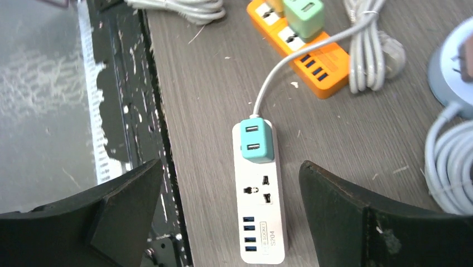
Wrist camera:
[request] Is the statement 'the green plug is to the right of the gripper, as the camera sees it' true or false?
[reply] true
[request] If this image were rotated 180 degrees, which side of the orange power strip at x=321, y=67 would the gripper be on, left or right?
[reply] right
[request] If someone said the camera shows the green plug on the gripper's right, would you disagree or agree?
[reply] agree
